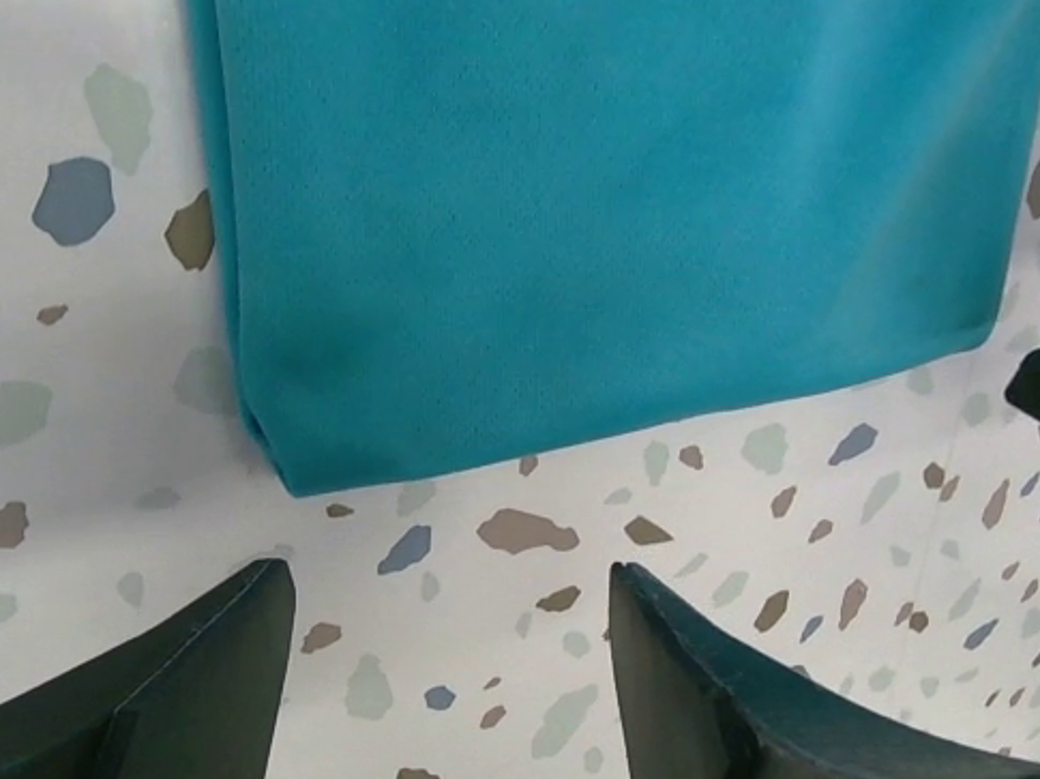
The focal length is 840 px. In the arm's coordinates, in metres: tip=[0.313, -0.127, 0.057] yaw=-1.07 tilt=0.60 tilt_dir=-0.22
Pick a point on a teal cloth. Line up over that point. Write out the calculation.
Teal cloth: at (562, 179)
Spot straight below the gripper: (380, 485)
Offset right in the image: about 0.040 m
Offset up in the image: about 0.063 m
Image right, in the arm's axes = (cos(yaw), sin(yaw)) = (cos(-1.07), sin(-1.07)) = (0.480, -0.877)
Image up, in the arm's axes = (-sin(yaw), cos(yaw)) = (0.877, 0.480)
Move = offset right * image right + offset up * image up = 0.040 * (0.480, -0.877) + 0.063 * (0.877, 0.480) = (0.074, -0.005) m
New position = tip + move = (0.313, -0.127) + (0.074, -0.005) = (0.387, -0.132) m
Length of the move = sqrt(0.074^2 + (-0.005)^2) = 0.074 m
Lined up before the move (within 0.02 m)? 0.074 >= 0.02, so no
